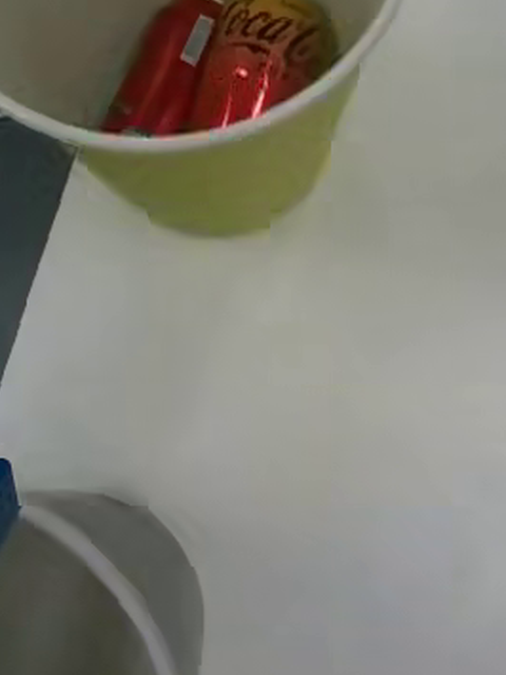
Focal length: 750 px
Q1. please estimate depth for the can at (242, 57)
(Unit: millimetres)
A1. Approximately 417 millimetres.

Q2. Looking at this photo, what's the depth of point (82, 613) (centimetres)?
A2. 47 centimetres, roughly.

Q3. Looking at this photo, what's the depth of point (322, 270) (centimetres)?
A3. Maybe 51 centimetres.

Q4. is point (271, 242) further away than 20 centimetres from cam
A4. Yes.

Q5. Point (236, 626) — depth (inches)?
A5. Looks like 19 inches.

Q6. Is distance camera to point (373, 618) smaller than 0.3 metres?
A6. No.

